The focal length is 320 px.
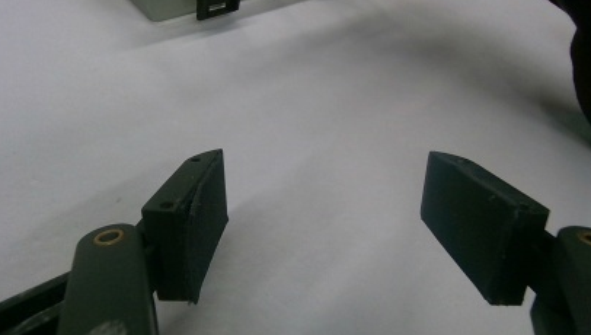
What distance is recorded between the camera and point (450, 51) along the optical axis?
262 mm

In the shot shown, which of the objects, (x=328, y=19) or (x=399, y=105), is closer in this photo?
(x=399, y=105)

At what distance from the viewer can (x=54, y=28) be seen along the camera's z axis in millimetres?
144

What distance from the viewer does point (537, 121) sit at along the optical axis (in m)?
0.248

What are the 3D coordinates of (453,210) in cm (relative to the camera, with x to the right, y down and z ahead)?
(3.7, 1.0, 7.4)

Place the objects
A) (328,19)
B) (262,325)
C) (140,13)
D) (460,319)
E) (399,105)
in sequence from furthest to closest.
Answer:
(328,19) → (399,105) → (140,13) → (460,319) → (262,325)

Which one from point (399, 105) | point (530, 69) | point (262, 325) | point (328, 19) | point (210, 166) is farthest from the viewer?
point (530, 69)

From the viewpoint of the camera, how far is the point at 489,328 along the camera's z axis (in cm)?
14.0

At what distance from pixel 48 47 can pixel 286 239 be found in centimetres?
13.6

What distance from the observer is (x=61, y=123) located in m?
0.122

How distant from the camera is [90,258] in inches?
2.37

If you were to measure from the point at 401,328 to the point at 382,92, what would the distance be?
0.136m

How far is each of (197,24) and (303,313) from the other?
0.160 m

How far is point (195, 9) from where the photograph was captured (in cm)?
17.7

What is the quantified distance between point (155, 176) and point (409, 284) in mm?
116

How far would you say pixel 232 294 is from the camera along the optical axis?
112 millimetres

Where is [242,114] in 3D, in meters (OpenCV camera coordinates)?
(-0.026, -0.026, 0.155)

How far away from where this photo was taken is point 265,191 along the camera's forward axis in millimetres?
137

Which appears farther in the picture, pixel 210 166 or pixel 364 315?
pixel 364 315

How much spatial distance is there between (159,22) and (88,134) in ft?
0.262

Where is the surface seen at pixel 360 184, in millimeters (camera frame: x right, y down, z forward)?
(32, 8, 157)

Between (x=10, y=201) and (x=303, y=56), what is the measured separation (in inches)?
6.21
